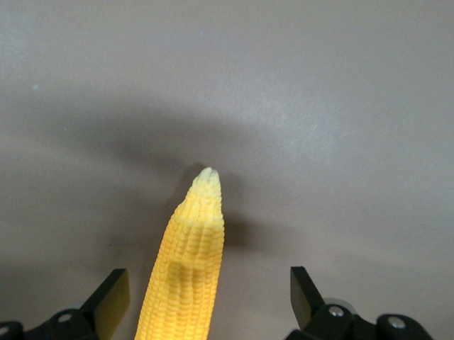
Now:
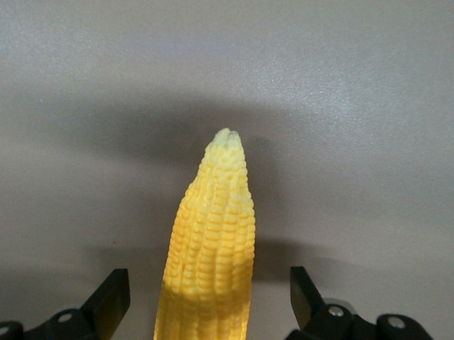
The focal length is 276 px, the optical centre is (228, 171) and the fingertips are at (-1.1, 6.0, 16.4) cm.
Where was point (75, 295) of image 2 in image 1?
[70, 287]
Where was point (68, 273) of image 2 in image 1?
[66, 267]
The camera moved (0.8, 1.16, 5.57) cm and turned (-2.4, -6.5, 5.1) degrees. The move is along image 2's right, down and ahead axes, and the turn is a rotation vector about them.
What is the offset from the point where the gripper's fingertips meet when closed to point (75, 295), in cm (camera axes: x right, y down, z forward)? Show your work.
Same point in image 1: (70, 287)
Lens distortion: small
With the camera's turn undone = (70, 287) rotated by (2.4, 6.5, -5.1) degrees = (121, 279)
Shift in x = 121 - 75 = 46 px
Pixels from centre = 121 - 228 = -107 px
Depth = (focal length * move right - pixels from centre * move ahead) / shift = (276 * 0.8 - (-107) * 5.57) / 46 = (220.8 - (-595.99)) / 46 = 816.79 / 46 = 17.8 cm
Right of the camera: about -10.0 cm
Down from the camera: about 8.2 cm
From the fingertips = (right, down, depth) - fingertips = (-10.0, 8.2, 17.8) - (-1.1, 6.0, 16.4) = (-8.9, 2.2, 1.4) cm
Between the fingers? no
